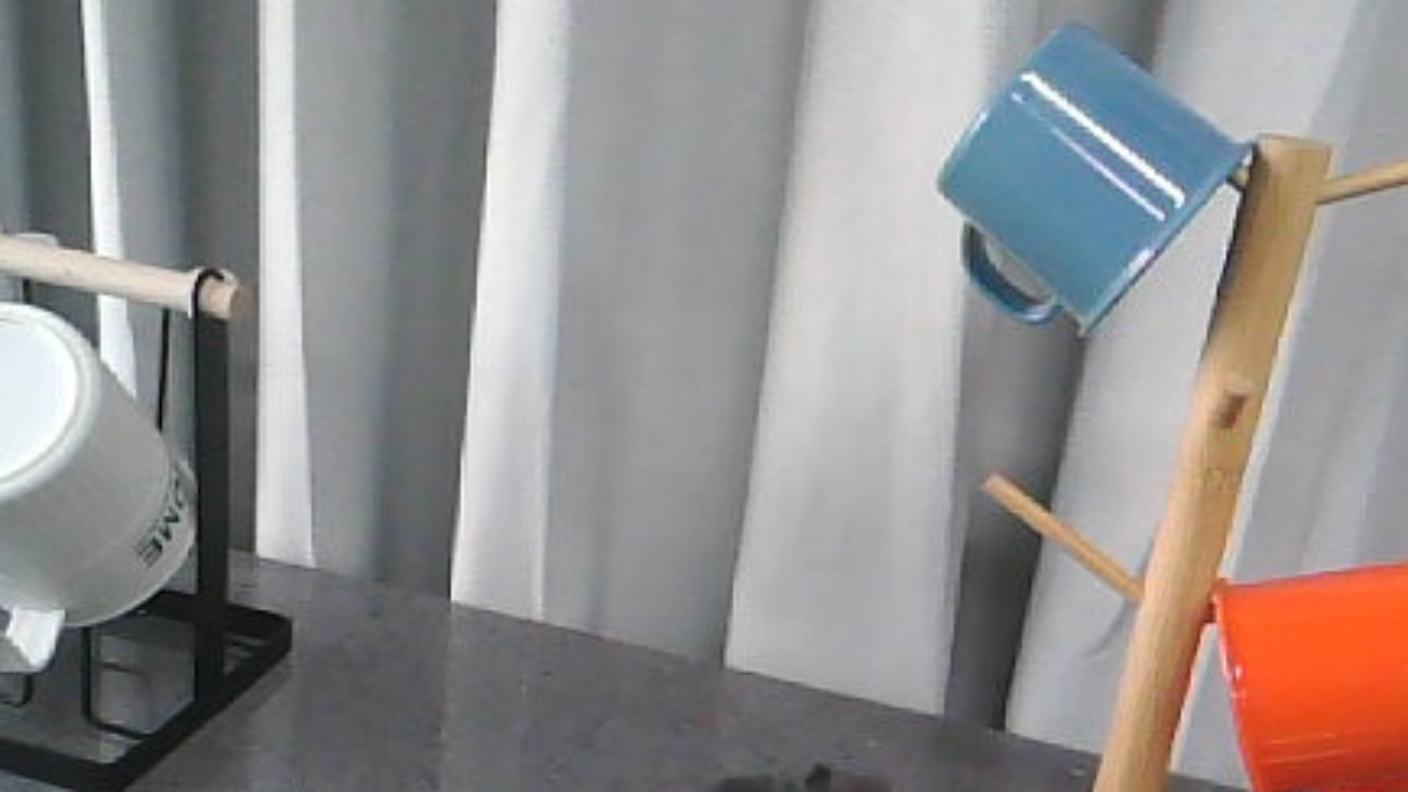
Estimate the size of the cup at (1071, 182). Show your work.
Physical span ≈ 8.7 cm
Opposite edges: (981, 286), (1160, 81)
Apparent span = √((1160 - 981)² + (286 - 81)²) = 272 px
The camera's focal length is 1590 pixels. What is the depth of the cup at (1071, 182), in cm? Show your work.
Distance from the camera = focal length · physical span / apparent span = 1590 · 8.7 / 272 = 50.9 cm
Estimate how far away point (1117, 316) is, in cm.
65.7
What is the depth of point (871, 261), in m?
0.670
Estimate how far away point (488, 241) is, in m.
0.691
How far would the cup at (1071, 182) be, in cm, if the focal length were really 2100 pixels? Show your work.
Distance from the camera = focal length · physical span / apparent span = 2100 · 8.7 / 272 = 67.2 cm
